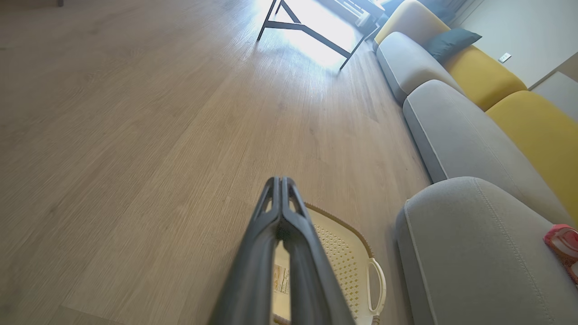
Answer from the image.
Depth of point (515,56) from the viewer? Measure in centimetres. Answer: 185.9 centimetres
Tell me the distance from the viewpoint to point (71,87). Measure in centimetres. Answer: 58.5 centimetres
Give me the depth of point (343,201). Measure in centimetres. Answer: 79.8 centimetres
